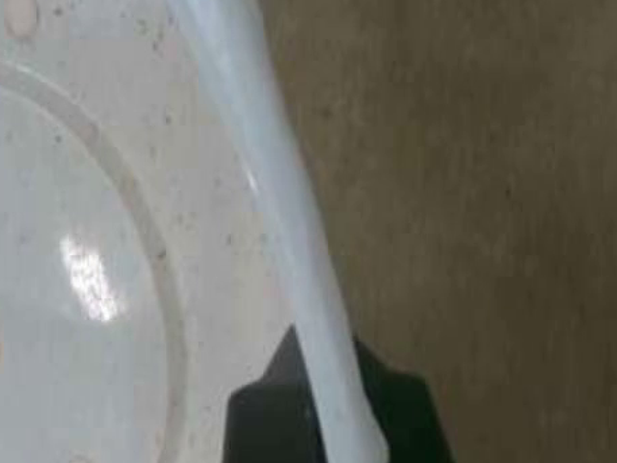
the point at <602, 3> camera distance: 0.659 m
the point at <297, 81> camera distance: 0.790 m
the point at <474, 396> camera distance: 0.731 m
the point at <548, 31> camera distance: 0.681 m
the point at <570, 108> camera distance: 0.674 m
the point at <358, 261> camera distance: 0.778 m
